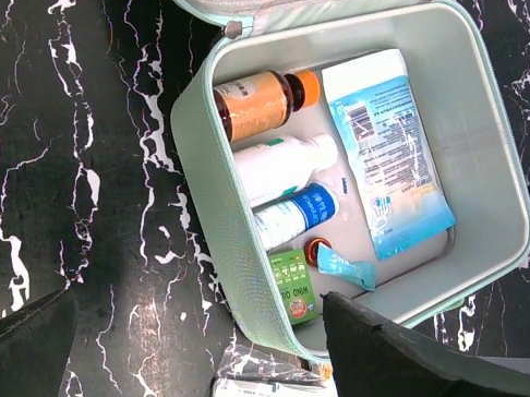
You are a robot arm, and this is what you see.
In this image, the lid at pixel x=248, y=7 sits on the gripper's right.
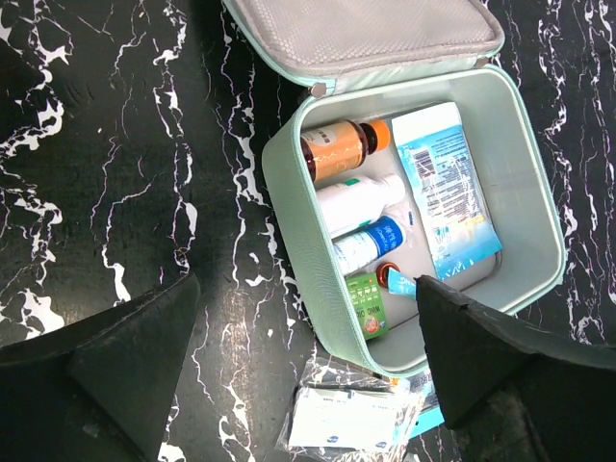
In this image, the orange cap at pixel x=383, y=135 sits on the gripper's right.
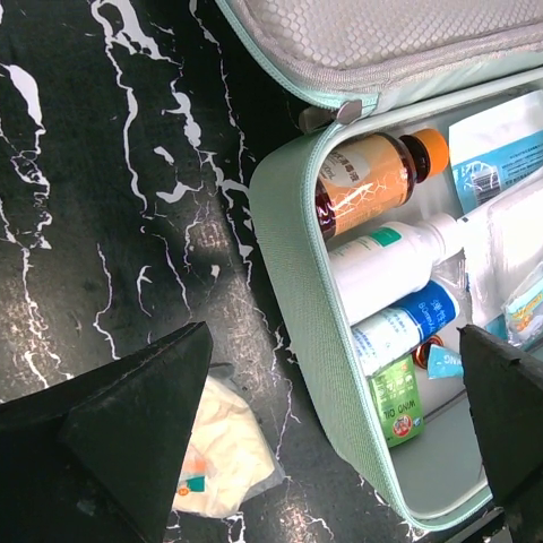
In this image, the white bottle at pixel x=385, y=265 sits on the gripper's right.
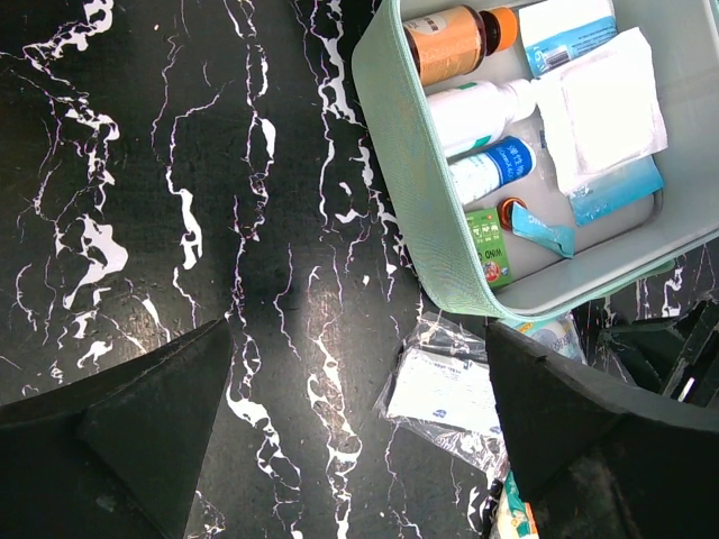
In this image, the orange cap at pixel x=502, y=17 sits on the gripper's right.
